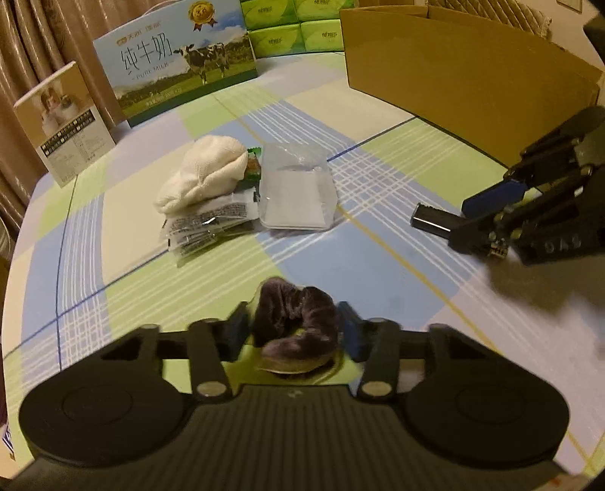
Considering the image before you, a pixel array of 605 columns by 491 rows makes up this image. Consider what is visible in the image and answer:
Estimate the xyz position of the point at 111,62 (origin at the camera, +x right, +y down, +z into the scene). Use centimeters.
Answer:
(-33.0, -32.0, 35.1)

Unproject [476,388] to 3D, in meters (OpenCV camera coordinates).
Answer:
(0.045, 0.037, 0.052)

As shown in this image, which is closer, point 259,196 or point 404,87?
point 259,196

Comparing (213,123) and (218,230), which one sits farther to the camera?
(213,123)

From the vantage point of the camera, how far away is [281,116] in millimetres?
358

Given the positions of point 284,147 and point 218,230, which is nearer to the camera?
point 218,230

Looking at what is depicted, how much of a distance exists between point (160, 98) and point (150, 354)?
524mm

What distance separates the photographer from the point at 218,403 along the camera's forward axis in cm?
5.8

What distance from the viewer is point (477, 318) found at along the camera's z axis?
15.1cm

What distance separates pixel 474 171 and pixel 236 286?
0.25 metres

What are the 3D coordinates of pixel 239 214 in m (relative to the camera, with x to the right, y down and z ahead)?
(-0.044, -0.021, 0.222)

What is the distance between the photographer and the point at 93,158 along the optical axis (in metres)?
0.40

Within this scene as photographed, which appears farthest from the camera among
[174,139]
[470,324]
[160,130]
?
[160,130]

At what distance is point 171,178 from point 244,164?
6.6cm

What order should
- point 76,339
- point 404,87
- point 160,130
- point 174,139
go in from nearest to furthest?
1. point 76,339
2. point 404,87
3. point 174,139
4. point 160,130

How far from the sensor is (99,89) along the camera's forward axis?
395 millimetres

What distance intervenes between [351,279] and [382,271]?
0.02 metres

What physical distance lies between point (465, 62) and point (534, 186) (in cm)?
15.0

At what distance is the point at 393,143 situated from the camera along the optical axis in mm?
283

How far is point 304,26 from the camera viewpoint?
1.659 feet

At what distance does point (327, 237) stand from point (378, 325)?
121 mm

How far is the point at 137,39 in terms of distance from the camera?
1.129ft

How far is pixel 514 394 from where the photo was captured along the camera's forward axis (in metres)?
0.05
